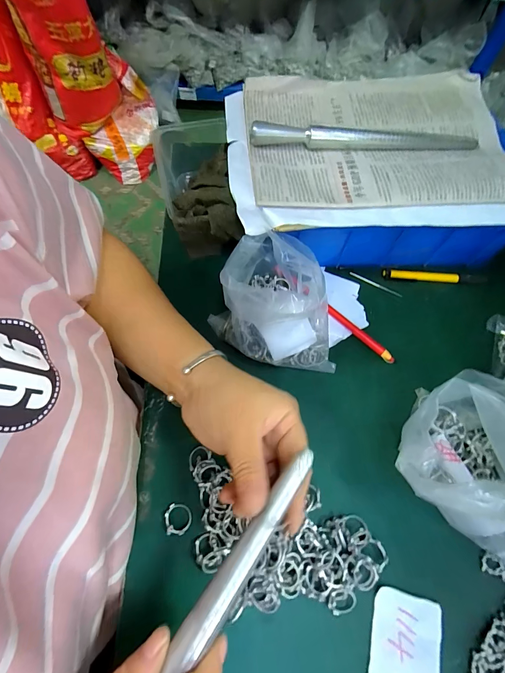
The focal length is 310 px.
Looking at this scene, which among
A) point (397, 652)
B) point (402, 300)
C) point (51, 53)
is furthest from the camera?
point (51, 53)

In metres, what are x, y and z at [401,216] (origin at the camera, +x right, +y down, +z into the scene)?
(0.141, -0.114, 0.293)

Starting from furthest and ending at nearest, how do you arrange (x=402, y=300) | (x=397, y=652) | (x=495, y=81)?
1. (x=495, y=81)
2. (x=402, y=300)
3. (x=397, y=652)

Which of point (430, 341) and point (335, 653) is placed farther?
point (430, 341)

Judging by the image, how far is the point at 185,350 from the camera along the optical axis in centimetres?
24.9

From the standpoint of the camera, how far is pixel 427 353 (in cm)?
34.1

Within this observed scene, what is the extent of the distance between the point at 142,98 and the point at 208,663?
1825 mm

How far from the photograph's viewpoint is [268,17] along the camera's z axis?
4.366 feet

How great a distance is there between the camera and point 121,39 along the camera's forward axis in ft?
4.876

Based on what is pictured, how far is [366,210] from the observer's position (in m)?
0.293

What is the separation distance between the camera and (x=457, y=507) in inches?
8.79

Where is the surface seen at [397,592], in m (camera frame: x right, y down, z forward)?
(0.116, 0.205, 0.260)

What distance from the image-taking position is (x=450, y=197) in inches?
11.74

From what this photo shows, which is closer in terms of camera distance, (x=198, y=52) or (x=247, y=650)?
(x=247, y=650)

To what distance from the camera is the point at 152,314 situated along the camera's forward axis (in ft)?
0.871

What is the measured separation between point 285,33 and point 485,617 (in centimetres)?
191.7

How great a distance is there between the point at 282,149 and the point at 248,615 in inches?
16.75

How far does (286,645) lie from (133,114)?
5.747 ft

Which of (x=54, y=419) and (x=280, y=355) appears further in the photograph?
(x=280, y=355)

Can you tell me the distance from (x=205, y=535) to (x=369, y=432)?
17.8 cm

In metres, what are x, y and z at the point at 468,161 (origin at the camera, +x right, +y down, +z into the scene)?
(0.220, -0.179, 0.314)

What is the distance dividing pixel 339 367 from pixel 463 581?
20.0cm

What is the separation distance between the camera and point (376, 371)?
0.335 m
